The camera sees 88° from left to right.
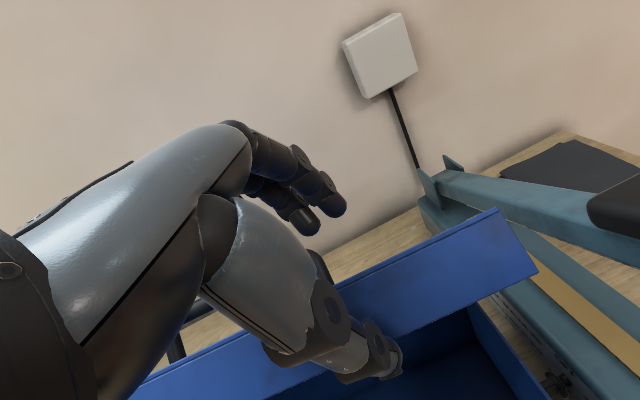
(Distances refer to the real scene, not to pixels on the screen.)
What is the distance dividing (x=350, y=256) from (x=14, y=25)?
1.853 ft

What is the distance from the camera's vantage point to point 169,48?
0.434m

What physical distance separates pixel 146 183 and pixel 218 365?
0.419 ft

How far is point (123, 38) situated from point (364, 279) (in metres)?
0.447

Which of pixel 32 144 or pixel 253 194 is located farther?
pixel 32 144

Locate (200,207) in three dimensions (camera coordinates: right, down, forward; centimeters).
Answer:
(-3.0, 0.2, 8.4)

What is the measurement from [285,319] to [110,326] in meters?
0.047

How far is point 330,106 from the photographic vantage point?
1.683ft

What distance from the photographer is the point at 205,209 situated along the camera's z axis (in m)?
0.084

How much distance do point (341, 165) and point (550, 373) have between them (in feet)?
1.258

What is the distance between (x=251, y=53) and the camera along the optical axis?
45.6 centimetres

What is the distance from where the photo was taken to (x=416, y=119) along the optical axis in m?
0.552

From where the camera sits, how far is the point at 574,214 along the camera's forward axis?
0.225m

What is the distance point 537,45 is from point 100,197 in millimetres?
659

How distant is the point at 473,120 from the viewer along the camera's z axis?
574mm

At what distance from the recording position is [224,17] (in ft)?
1.410

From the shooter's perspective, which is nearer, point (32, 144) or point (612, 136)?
point (32, 144)

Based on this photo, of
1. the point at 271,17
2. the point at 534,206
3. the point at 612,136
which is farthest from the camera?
the point at 612,136

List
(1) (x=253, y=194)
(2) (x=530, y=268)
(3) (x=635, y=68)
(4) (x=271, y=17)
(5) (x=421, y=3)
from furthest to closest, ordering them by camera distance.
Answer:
1. (3) (x=635, y=68)
2. (5) (x=421, y=3)
3. (4) (x=271, y=17)
4. (1) (x=253, y=194)
5. (2) (x=530, y=268)

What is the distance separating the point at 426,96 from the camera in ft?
1.760

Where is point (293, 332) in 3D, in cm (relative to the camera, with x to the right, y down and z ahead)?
(-0.8, 3.9, 9.6)

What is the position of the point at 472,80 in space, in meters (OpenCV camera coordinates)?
(0.249, -0.195, 0.539)
